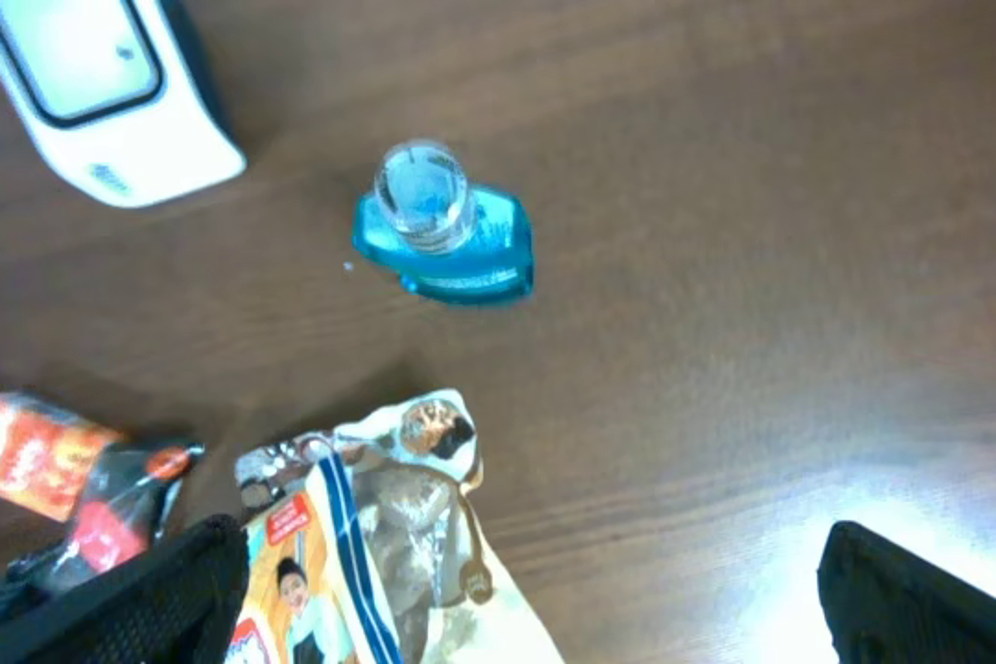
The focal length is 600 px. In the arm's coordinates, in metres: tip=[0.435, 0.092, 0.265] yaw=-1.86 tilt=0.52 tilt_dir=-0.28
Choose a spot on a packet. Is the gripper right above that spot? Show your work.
Packet: at (30, 445)
Going straight down, the gripper lands at: (536, 427)
Offset right in the picture ≈ -0.288 m
Offset up in the picture ≈ -0.012 m
Picture right, in the arm's axes = (cos(yaw), sin(yaw)) = (cos(-1.86), sin(-1.86)) = (-0.285, -0.958)
Picture up, in the arm's axes = (-sin(yaw), cos(yaw)) = (0.958, -0.285)
Move = offset right · picture right + offset up · picture up = -0.288 · (-0.285, -0.958) + (-0.012) · (0.958, -0.285) = (0.071, 0.279) m
Goal = tip + move = (0.435, 0.092) + (0.071, 0.279) = (0.506, 0.371) m
Length of the move = √(0.071² + 0.279²) = 0.288 m
Lined up (within 0.02 m)? 0.288 ≥ 0.02, so no
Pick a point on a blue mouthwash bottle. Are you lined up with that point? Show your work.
Blue mouthwash bottle: at (439, 229)
Going straight down, the gripper lands at: (536, 427)
Offset right in the picture ≈ -0.034 m
Offset up in the picture ≈ 0.078 m
Picture right, in the arm's axes = (cos(yaw), sin(yaw)) = (cos(-1.86), sin(-1.86)) = (-0.285, -0.958)
Picture up, in the arm's axes = (-sin(yaw), cos(yaw)) = (0.958, -0.285)
Move = offset right · picture right + offset up · picture up = -0.034 · (-0.285, -0.958) + 0.078 · (0.958, -0.285) = (0.084, 0.010) m
Goal = tip + move = (0.435, 0.092) + (0.084, 0.010) = (0.519, 0.102) m
Length of the move = √(0.084² + 0.010²) = 0.085 m
Lined up (within 0.02 m)? 0.085 ≥ 0.02, so no
